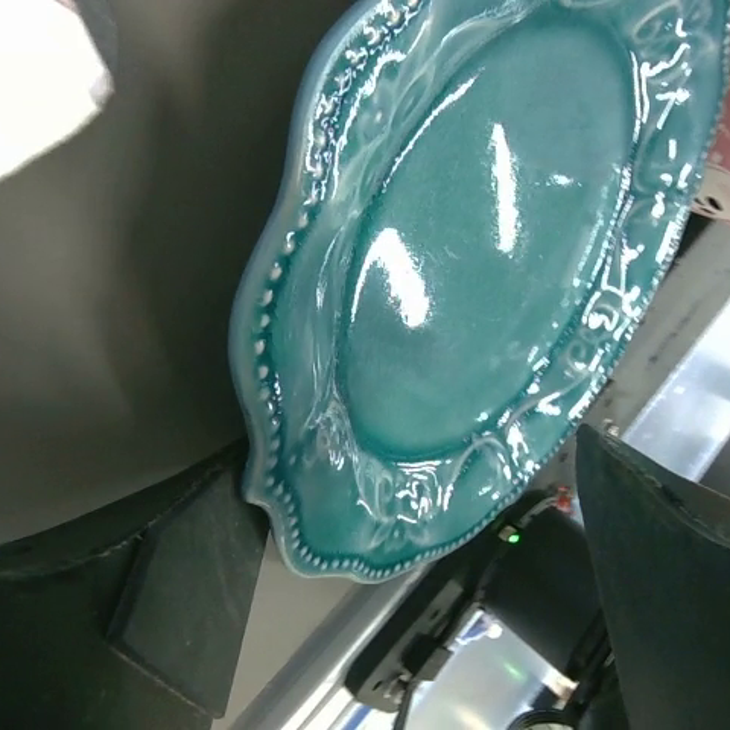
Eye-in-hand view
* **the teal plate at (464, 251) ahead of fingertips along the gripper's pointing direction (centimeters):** 5
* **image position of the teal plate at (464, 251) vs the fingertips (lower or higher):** higher
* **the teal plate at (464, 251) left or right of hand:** right
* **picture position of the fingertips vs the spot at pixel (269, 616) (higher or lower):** higher
